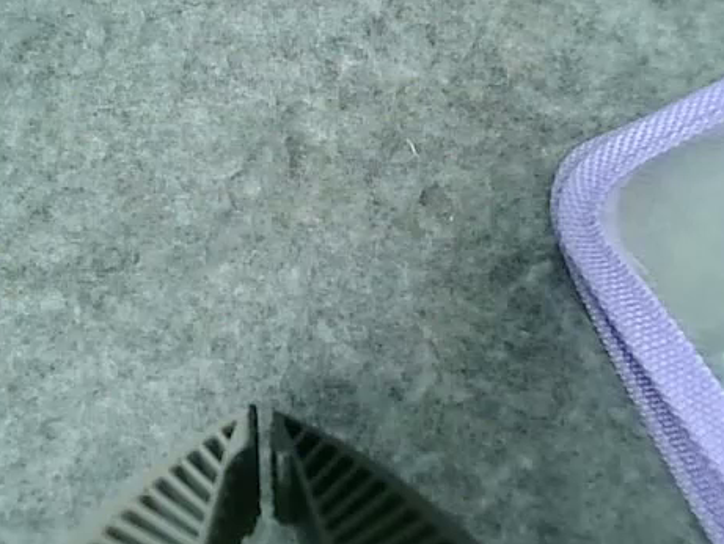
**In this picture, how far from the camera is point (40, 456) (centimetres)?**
~14.6 cm.

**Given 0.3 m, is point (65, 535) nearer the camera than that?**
Yep.

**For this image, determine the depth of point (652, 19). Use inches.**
~7.7 in.

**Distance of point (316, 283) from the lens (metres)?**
~0.164 m.

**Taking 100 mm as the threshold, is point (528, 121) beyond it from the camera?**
Yep.

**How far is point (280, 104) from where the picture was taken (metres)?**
~0.179 m.

